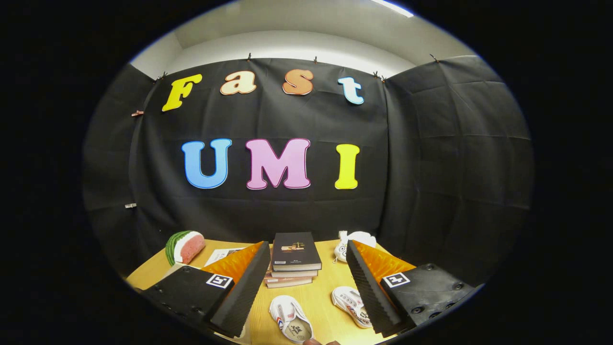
> Depth-wise, the spot at 376,104 or the spot at 268,79: which comes first?
The spot at 268,79, it seems.
> Length of the straight line joining the spot at 308,155 and the spot at 268,79?
About 25.7 inches.
> Compute the depth of the spot at 422,113 in camera coordinates.
Close to 29.4 inches.
